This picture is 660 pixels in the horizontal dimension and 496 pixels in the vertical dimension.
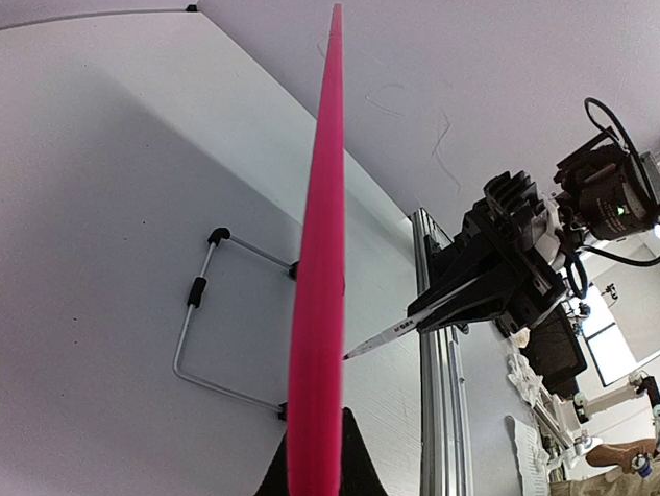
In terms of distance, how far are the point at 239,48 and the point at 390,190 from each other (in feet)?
1.574

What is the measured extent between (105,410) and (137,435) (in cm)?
2.6

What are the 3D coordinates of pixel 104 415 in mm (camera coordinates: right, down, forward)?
(-140, 105, 174)

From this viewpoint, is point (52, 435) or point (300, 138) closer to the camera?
point (52, 435)

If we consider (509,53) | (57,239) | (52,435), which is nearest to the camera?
(52,435)

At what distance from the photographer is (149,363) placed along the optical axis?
219 millimetres

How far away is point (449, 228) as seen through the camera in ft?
2.888

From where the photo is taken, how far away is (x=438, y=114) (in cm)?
72.4

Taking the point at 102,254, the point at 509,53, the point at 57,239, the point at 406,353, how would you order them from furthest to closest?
the point at 509,53 → the point at 406,353 → the point at 102,254 → the point at 57,239

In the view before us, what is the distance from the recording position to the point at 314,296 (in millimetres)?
66

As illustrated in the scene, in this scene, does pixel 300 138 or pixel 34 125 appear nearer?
pixel 34 125

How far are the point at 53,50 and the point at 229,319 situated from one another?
0.365 metres

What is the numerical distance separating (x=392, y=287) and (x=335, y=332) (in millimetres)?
513

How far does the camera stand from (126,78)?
35.1 centimetres

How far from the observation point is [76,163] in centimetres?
24.9

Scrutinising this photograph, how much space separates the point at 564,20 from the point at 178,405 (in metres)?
0.910

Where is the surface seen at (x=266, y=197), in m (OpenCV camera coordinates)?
(-0.079, -0.063, 0.437)

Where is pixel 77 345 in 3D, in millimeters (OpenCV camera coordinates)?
(-163, 64, 184)

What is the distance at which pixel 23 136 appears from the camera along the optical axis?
0.213m

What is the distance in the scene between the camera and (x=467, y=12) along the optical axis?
1.931 feet

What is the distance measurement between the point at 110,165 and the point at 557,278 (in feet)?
1.250

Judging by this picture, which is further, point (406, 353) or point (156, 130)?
point (406, 353)

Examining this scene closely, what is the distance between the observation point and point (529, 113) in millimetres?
675
